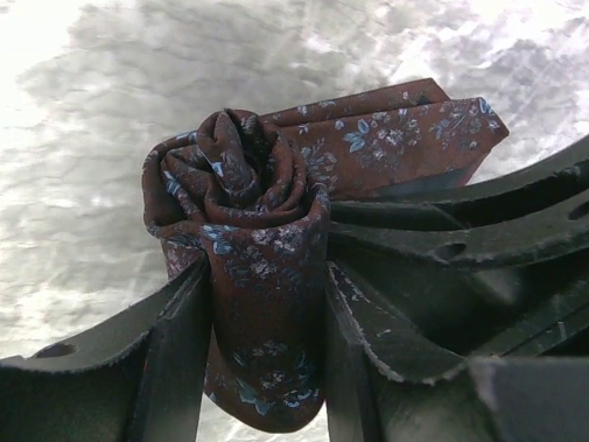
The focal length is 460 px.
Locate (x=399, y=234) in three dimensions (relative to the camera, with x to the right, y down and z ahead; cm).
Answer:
(3.2, 0.4, 14.0)

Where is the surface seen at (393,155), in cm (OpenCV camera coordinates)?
(4.1, -2.7, 18.9)

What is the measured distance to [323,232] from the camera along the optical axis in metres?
0.119

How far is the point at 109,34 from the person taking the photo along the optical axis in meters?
0.142

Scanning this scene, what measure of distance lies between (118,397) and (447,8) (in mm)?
188

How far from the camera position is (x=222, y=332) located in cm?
12.7

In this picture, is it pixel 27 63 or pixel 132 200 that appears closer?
pixel 27 63

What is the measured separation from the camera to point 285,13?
16.1 cm

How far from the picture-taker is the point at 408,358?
73 mm

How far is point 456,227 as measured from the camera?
15.4 cm

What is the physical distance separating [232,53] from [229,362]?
10.4 centimetres

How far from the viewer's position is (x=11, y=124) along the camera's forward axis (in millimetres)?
142

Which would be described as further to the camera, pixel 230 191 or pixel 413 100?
pixel 413 100

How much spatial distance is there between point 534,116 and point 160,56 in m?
0.186

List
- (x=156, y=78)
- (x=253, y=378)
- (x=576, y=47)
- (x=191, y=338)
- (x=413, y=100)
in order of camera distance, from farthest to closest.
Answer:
(x=576, y=47), (x=413, y=100), (x=156, y=78), (x=253, y=378), (x=191, y=338)

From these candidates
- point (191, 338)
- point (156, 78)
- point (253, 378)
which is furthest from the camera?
point (156, 78)

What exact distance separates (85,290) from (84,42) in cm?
9.2

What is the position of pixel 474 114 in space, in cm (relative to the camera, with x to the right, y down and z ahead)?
(7.8, -4.6, 19.8)

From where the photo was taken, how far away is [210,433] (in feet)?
0.783

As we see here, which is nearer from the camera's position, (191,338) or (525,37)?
(191,338)

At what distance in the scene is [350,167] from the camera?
182 mm

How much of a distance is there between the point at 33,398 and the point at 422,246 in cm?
10.5

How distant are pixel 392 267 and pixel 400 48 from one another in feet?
0.319
